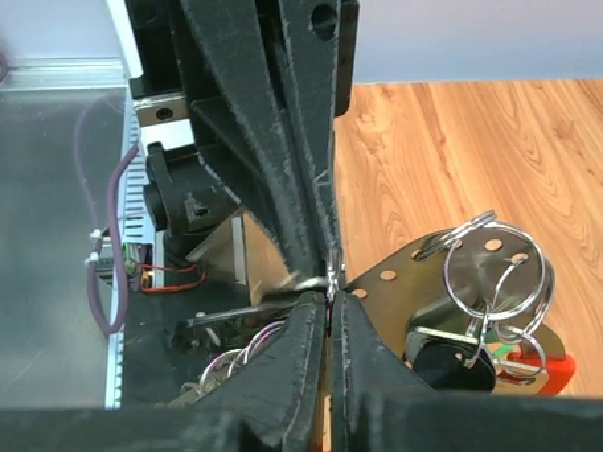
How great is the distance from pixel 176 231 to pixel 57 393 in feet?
0.585

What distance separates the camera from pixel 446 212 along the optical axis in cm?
64.4

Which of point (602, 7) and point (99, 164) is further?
point (602, 7)

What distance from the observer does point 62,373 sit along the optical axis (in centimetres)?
50.5

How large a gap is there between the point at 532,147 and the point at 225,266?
0.424 meters

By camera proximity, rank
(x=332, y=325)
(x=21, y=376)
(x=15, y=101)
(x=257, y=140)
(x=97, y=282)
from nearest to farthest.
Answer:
(x=332, y=325) → (x=257, y=140) → (x=21, y=376) → (x=97, y=282) → (x=15, y=101)

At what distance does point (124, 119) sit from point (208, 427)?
27.90 inches

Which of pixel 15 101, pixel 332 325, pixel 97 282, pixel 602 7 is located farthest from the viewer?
pixel 602 7

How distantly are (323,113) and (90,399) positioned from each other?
1.395 feet

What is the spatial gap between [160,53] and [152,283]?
1.297ft

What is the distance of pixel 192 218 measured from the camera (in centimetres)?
46.9

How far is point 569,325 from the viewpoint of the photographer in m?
0.564

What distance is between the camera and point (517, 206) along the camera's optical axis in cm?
65.6

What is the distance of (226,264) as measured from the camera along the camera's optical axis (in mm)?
569

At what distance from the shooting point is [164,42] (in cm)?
18.9

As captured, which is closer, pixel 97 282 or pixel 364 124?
pixel 97 282

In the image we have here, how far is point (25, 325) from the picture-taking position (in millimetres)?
530

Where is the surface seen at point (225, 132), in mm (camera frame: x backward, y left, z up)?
(-179, 23, 29)

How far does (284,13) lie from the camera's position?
14.9 centimetres

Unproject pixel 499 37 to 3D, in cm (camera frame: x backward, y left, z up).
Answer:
(-79.4, -28.0, 26.6)

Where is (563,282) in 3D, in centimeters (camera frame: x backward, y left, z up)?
(-59.6, -28.3, -6.1)

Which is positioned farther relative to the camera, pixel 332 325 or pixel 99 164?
pixel 99 164

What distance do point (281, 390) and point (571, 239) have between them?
629 mm
